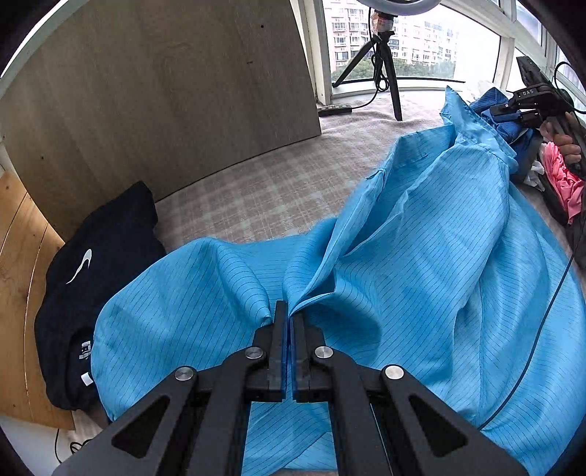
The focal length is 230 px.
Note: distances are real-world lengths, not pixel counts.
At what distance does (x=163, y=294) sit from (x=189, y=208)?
0.659 ft

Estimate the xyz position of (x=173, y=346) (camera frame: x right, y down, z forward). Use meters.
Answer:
(-0.077, 0.067, 0.128)

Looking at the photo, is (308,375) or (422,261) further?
(422,261)

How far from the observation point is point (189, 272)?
139mm

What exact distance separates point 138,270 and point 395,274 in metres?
0.236

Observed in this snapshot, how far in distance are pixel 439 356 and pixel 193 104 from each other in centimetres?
38.5

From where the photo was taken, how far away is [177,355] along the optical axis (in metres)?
0.128

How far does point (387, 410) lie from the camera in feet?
0.171

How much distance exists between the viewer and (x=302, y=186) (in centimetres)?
28.9

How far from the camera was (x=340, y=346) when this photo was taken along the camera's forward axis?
12.1 cm

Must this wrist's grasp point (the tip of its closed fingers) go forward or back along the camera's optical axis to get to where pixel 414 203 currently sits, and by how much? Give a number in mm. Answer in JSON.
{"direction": "forward", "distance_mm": 25}

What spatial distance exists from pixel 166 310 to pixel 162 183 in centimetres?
26.2

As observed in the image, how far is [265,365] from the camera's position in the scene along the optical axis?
0.243 feet

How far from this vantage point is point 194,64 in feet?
0.683

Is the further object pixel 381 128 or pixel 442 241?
pixel 381 128

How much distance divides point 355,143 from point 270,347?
1.095ft

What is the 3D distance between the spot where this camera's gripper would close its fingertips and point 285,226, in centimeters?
14.3

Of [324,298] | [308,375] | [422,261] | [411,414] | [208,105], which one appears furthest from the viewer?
[208,105]

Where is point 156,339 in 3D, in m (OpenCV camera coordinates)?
(-0.091, 0.064, 0.127)

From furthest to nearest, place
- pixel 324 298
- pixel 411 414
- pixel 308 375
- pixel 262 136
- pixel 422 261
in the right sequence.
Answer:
pixel 262 136
pixel 422 261
pixel 324 298
pixel 308 375
pixel 411 414

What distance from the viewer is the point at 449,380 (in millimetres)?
112

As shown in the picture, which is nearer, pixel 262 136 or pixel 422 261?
pixel 422 261

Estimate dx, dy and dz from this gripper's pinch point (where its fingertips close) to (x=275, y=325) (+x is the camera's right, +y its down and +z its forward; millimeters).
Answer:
(-5, 0, -35)

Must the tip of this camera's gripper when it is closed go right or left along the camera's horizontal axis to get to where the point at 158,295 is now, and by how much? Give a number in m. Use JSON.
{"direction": "left", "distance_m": 0.090}

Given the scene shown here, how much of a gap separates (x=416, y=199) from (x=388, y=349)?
114 mm

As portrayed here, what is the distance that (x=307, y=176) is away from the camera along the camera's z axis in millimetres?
298

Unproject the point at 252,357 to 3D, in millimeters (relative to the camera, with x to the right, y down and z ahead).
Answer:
(-13, 39, 74)
